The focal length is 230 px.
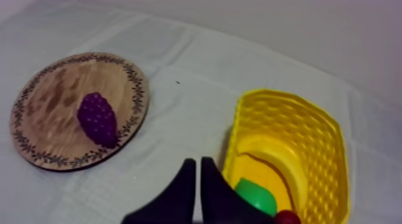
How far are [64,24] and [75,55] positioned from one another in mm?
194

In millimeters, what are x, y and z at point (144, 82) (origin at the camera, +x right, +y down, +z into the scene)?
(-123, -60, 444)

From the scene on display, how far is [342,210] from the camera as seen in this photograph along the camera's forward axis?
9.70 inches

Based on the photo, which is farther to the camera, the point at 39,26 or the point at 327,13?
the point at 39,26

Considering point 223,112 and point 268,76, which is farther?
point 268,76

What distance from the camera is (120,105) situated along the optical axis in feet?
1.335

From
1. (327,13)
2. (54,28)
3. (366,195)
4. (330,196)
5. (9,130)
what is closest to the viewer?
(330,196)

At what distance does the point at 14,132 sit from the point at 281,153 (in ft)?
1.643

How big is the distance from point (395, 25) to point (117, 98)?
681 millimetres

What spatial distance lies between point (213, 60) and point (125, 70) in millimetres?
204

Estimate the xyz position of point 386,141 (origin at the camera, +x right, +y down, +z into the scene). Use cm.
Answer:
(46.0, 7.4, 46.4)

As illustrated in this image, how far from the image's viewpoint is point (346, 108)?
51.0cm

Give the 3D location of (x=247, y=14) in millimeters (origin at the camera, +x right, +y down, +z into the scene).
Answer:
(106, -262, 568)

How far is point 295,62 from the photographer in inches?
23.11

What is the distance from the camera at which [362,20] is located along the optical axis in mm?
455

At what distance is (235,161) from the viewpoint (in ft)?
1.225

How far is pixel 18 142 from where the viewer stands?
1.042 feet

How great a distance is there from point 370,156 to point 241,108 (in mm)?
345

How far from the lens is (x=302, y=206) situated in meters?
0.326

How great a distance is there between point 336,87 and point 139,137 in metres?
0.508

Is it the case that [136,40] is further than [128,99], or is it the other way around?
[136,40]

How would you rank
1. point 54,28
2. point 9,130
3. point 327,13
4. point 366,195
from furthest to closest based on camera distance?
point 54,28, point 327,13, point 366,195, point 9,130

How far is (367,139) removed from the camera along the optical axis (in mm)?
456
